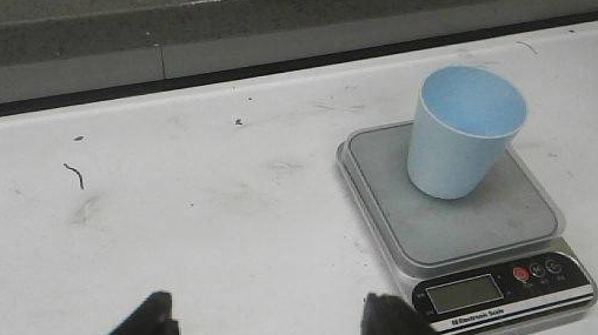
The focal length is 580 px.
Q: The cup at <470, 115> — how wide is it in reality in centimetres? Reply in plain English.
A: A gripper closing on the cup at <470, 115> needs an opening of about 6.9 centimeters.
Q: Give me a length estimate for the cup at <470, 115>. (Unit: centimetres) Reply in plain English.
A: Judging from the image, the cup at <470, 115> is about 10.0 centimeters long.
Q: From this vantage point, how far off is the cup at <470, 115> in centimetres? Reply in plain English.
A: Measured from the camera, the cup at <470, 115> is 44.8 centimeters away.
